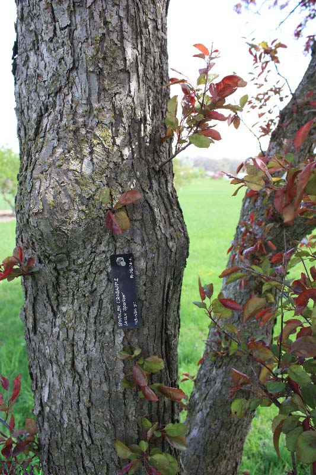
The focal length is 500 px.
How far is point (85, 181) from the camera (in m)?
0.600
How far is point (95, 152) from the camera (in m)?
0.612
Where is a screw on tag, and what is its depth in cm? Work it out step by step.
Location: (125, 291)
Edges: (121, 254), (128, 328)
Apparent span = √((128 - 121)² + (328 - 254)²) = 74 px
Real span ≈ 9.4 cm
Distance = focal length · real span / apparent span = 500 · 9.4 / 74 = 63.5 cm
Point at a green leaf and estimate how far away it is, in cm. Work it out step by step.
Location: (172, 113)
Edges: (171, 127), (174, 95)
Apparent span = √((174 - 171)² + (127 - 95)²) = 32 px
Real span ≈ 3.9 cm
Distance = focal length · real span / apparent span = 500 · 3.9 / 32 = 60.9 cm
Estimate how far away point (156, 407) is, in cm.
68.7
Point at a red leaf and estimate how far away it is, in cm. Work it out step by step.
Location: (228, 85)
Edges: (210, 92), (243, 79)
Apparent span = √((243 - 210)² + (92 - 79)²) = 35 px
Real span ≈ 4.2 cm
Distance = focal length · real span / apparent span = 500 · 4.2 / 35 = 60.0 cm
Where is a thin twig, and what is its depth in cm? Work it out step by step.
Location: (281, 304)
Edges: (282, 379), (284, 229)
Apparent span = √((284 - 282)² + (379 - 229)²) = 150 px
Real span ≈ 18.0 cm
Distance = focal length · real span / apparent span = 500 · 18.0 / 150 = 60.0 cm
